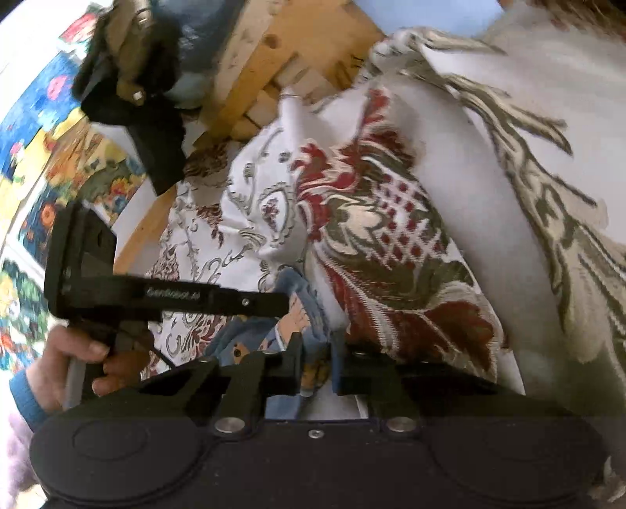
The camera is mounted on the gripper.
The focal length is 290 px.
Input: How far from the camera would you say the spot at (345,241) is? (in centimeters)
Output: 10.5 centimeters from the camera.
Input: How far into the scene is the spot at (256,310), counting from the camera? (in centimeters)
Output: 19.8 centimeters, roughly.
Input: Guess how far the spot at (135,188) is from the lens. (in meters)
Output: Somewhere near 0.861 meters.
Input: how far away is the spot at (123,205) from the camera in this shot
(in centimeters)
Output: I'd say 85.1 centimeters.
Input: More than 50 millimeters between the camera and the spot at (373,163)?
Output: yes
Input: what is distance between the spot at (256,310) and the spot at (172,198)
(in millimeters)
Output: They're about 848 millimeters apart.
